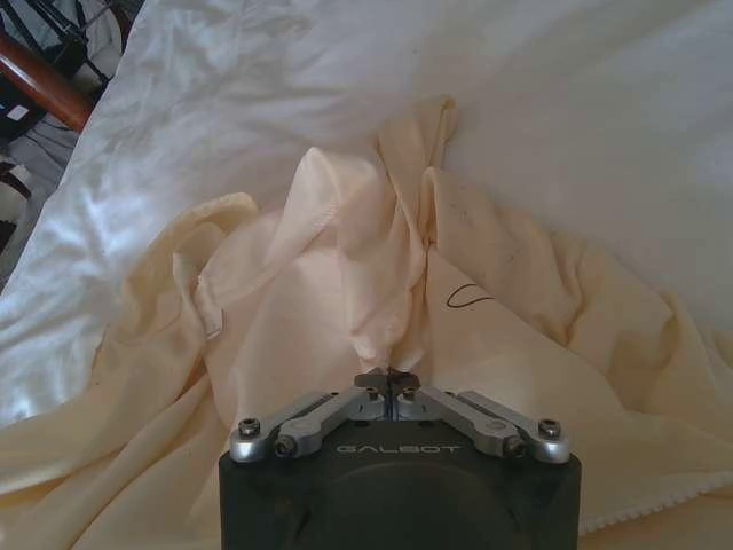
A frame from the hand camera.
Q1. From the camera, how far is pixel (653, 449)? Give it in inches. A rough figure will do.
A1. 6

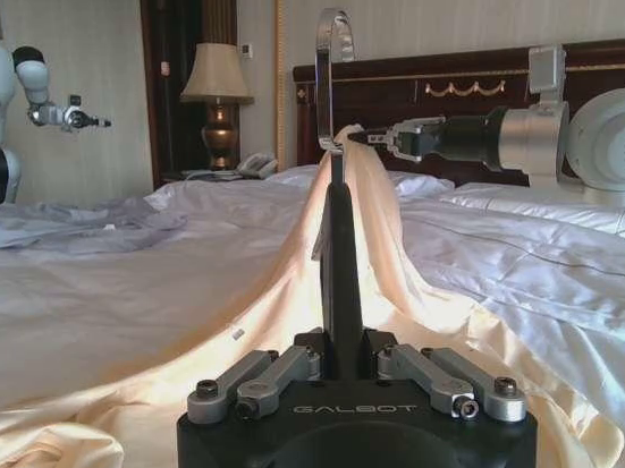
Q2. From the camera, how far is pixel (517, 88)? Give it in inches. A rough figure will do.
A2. 68

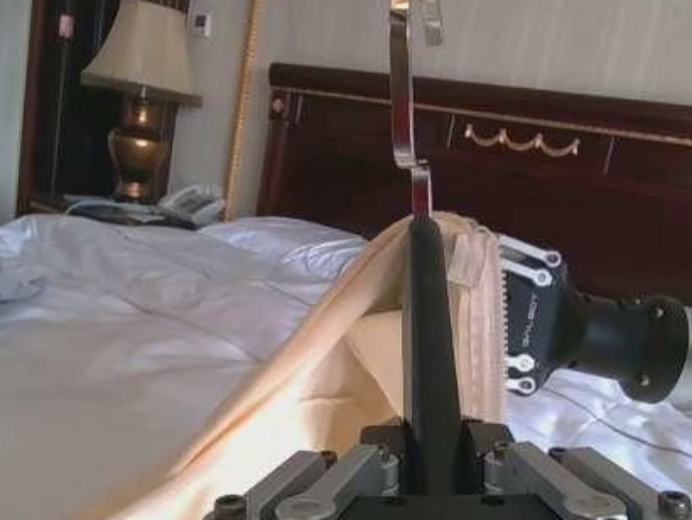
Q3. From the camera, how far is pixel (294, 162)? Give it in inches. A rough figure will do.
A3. 93

